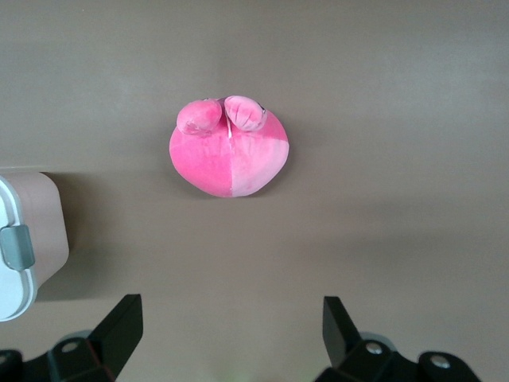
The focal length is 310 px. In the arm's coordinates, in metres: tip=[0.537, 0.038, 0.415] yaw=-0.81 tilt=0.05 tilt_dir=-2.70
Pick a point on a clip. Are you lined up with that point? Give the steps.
Clip: at (16, 247)
Where the gripper would land: (251, 188)
Error right in the picture ≈ -0.329 m
Error up in the picture ≈ -0.054 m
Picture right, in the arm's axes = (cos(yaw), sin(yaw)) = (cos(-0.81), sin(-0.81)) = (0.689, -0.724)
Picture up, in the arm's axes = (-sin(yaw), cos(yaw)) = (0.724, 0.689)
Move = error right × picture right + error up × picture up = -0.329 × (0.689, -0.724) + (-0.054) × (0.724, 0.689) = (-0.266, 0.201) m
Goal = tip + move = (0.537, 0.038) + (-0.266, 0.201) = (0.271, 0.239) m
Length of the move = √((-0.266)² + 0.201²) = 0.333 m
Lined up (within 0.02 m)? 0.333 ≥ 0.02, so no
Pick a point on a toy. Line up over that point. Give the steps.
Toy: at (231, 155)
Where the gripper would land: (251, 188)
Error right in the picture ≈ -0.024 m
Error up in the picture ≈ 0.067 m
Picture right, in the arm's axes = (cos(yaw), sin(yaw)) = (cos(-0.81), sin(-0.81)) = (0.689, -0.724)
Picture up, in the arm's axes = (-sin(yaw), cos(yaw)) = (0.724, 0.689)
Move = error right × picture right + error up × picture up = -0.024 × (0.689, -0.724) + 0.067 × (0.724, 0.689) = (0.032, 0.064) m
Goal = tip + move = (0.537, 0.038) + (0.032, 0.064) = (0.569, 0.102) m
Length of the move = √(0.032² + 0.064²) = 0.072 m
Already lined up (within 0.02 m)? 0.072 ≥ 0.02, so no
